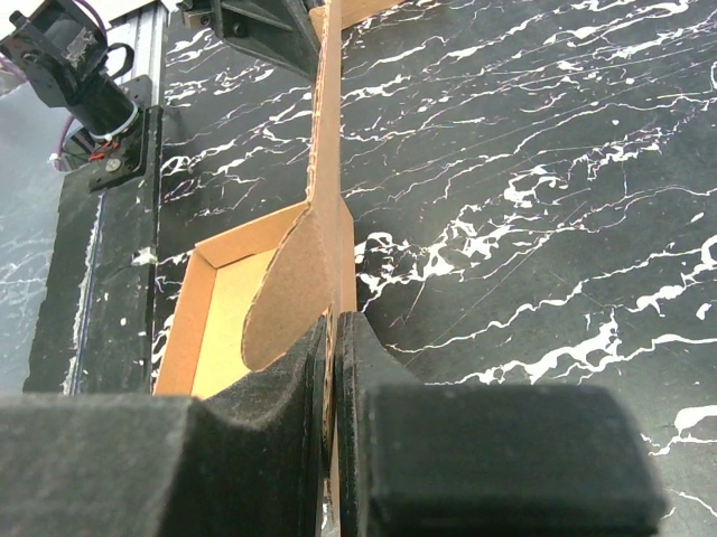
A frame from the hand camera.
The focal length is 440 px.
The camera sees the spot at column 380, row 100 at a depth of 17.2 inches.
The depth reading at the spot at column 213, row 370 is 12.3 inches.
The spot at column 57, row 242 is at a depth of 18.4 inches.
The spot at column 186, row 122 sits 20.3 inches from the camera.
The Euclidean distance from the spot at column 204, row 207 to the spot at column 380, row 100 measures 8.0 inches.
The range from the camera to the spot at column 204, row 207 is 16.9 inches.
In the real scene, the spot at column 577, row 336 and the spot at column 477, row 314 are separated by 2.4 inches, point to point.
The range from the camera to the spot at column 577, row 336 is 10.7 inches.
